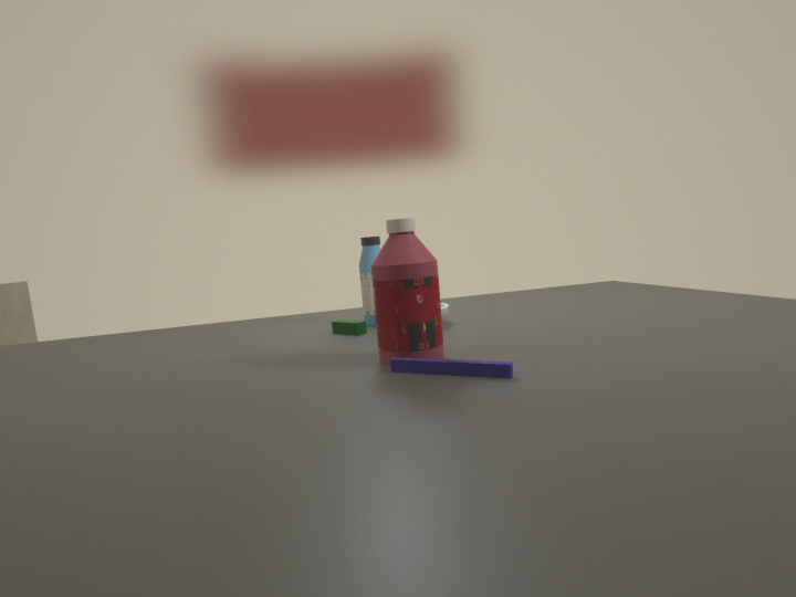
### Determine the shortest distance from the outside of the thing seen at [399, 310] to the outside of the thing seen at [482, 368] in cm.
around 0.9 centimeters

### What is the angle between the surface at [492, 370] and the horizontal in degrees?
around 90°

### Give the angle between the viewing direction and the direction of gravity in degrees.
around 83°

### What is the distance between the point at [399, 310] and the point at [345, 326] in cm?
around 22.0 centimeters

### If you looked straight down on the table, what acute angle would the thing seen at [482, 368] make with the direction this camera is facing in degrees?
around 63°

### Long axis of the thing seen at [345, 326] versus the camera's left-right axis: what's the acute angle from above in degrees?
around 39°

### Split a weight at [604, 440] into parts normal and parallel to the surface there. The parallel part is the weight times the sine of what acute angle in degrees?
around 0°

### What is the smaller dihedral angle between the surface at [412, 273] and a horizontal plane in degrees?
around 90°

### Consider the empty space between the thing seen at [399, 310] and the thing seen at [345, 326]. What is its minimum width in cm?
around 13.2 centimeters

